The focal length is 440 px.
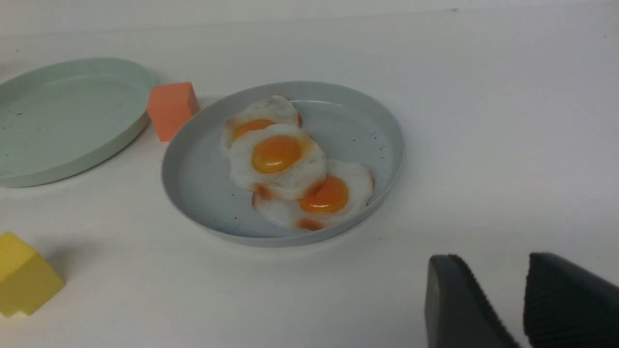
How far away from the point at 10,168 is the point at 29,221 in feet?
0.245

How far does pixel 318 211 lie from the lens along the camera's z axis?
0.296 m

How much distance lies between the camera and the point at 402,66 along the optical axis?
17.80 inches

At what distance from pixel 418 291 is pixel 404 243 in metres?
0.036

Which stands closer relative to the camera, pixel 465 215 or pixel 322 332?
pixel 322 332

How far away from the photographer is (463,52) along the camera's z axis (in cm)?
46.2

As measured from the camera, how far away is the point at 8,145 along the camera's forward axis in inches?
15.79

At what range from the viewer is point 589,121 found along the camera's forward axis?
1.196ft

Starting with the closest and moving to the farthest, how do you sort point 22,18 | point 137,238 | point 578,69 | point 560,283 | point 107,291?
point 560,283, point 107,291, point 137,238, point 578,69, point 22,18

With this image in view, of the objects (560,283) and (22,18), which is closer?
(560,283)

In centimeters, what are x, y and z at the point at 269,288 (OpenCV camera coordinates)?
(-3.1, 6.7, 27.3)

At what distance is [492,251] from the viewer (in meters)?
0.281

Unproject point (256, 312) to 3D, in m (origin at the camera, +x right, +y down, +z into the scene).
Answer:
(-0.037, 0.078, 0.263)

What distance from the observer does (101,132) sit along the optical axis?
1.327 feet

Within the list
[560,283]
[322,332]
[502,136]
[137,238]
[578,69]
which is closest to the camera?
[560,283]

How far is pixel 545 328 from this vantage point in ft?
0.327

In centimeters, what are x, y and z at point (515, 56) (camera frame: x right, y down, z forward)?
(20.0, -12.8, 44.9)

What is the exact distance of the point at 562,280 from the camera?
0.092 meters

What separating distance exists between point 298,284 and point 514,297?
0.128 meters

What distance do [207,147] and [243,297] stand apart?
14.8cm

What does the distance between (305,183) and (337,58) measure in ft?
0.721

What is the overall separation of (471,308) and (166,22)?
23.01 inches

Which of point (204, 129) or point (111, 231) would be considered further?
point (204, 129)
